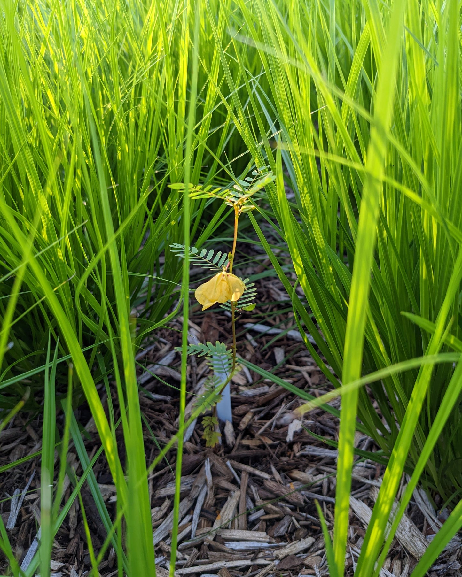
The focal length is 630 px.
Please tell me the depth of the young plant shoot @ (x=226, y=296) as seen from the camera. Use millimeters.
403 millimeters from the camera.
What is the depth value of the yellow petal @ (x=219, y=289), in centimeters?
Close to 40.2 centimeters.
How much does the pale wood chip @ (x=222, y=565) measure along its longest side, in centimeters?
Estimated 6.6 centimeters.
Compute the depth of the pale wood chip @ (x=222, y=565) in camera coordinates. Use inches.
About 17.2 inches from the camera.
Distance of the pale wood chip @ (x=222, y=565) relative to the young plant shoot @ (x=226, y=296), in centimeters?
I'd say 19.0 centimeters.
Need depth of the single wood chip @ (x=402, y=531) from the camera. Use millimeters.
442 millimeters from the camera.
